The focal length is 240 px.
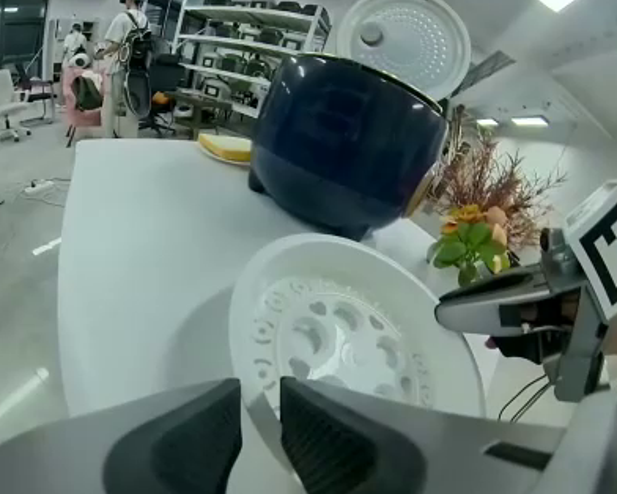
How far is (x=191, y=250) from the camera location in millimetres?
221

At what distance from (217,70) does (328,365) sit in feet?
11.716

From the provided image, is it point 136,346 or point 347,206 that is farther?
point 347,206

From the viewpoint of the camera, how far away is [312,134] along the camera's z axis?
26.9 cm

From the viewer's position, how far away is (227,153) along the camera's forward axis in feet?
1.456

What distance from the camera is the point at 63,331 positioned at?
106 mm

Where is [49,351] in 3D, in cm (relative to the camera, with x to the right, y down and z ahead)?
(-94.8, 39.0, 50.9)

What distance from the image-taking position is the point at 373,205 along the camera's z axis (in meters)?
0.312

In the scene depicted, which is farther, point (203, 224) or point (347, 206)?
point (347, 206)

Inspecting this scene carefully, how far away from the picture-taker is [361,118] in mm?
254

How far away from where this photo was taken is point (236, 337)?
112 mm

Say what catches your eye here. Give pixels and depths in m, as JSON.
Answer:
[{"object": "dark blue rice cooker", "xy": [347, 139], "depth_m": 0.265}]

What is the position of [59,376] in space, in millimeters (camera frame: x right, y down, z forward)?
(-848, 456, 470)

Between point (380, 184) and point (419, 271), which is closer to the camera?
point (380, 184)

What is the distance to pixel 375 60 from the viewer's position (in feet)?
1.425

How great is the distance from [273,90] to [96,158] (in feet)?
1.030

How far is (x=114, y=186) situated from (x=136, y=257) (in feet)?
0.518

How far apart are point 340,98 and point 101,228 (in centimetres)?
29.6
